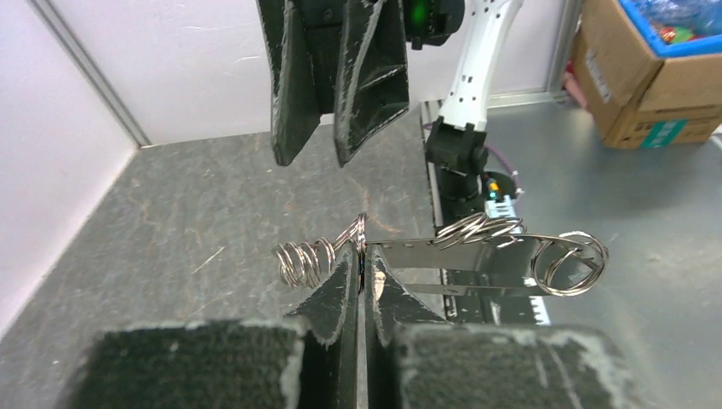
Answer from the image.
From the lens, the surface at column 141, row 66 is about 81.9cm away.
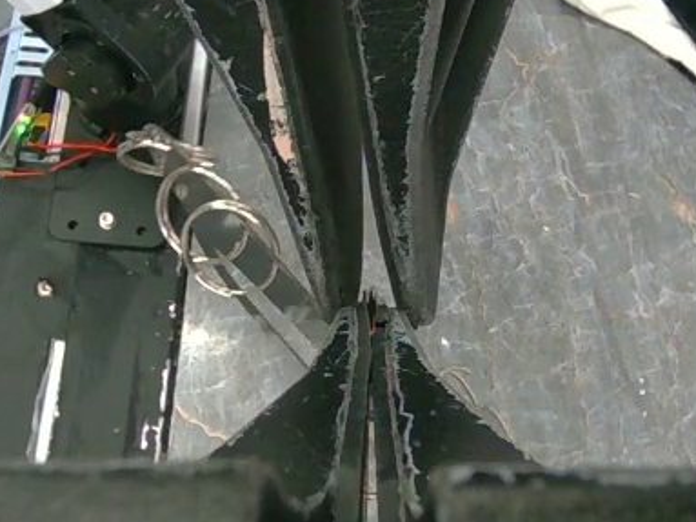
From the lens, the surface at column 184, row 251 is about 47.6cm away.
